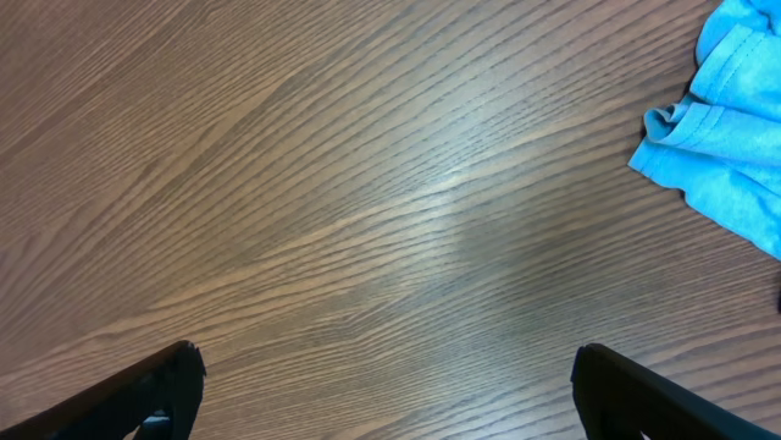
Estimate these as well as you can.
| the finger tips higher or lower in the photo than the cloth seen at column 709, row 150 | Lower. |
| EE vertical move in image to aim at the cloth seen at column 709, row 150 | Up. |
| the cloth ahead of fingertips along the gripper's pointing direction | 0.14 meters. |
